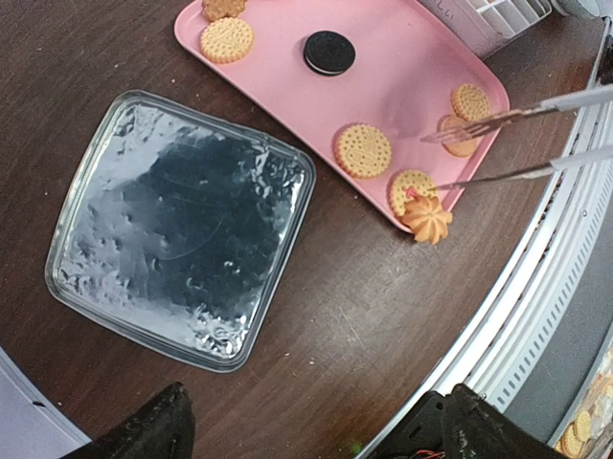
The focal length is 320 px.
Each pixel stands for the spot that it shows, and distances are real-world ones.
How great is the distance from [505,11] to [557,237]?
0.28m

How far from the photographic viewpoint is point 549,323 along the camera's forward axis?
0.31m

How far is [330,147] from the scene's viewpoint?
0.26 meters

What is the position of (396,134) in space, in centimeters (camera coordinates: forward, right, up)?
(27.2, 7.2, 9.4)

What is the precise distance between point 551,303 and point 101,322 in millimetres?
463

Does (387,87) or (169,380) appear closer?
(169,380)

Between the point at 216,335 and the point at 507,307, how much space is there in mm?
288

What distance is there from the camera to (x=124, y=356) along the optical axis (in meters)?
0.22

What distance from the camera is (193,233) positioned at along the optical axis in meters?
0.24

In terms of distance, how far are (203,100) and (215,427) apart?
27.8 centimetres

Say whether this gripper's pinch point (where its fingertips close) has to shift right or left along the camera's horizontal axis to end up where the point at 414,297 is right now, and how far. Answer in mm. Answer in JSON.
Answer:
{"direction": "right", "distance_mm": 87}

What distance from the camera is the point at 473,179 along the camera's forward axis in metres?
0.29

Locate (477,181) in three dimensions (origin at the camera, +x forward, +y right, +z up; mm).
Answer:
(291, 162, 58)

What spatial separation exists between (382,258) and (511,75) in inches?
11.59

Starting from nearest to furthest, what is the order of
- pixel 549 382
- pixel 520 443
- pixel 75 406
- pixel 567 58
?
1. pixel 520 443
2. pixel 75 406
3. pixel 549 382
4. pixel 567 58

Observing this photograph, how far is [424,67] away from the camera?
0.929 feet

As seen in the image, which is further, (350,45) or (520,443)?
(350,45)

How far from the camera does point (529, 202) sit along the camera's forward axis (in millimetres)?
309

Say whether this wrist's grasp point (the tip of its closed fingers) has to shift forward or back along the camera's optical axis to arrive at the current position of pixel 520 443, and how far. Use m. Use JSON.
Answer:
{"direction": "back", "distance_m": 0.038}

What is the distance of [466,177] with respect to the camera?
0.912 ft

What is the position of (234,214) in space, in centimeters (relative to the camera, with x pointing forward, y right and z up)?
(24.4, -6.3, 1.9)

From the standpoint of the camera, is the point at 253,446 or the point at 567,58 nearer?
the point at 253,446

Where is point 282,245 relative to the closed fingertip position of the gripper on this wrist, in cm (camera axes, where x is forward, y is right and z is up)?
(15.7, -2.7, 4.8)

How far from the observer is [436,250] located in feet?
0.92

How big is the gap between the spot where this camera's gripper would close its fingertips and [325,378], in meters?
0.17

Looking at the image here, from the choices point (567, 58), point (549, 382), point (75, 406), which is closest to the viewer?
point (75, 406)
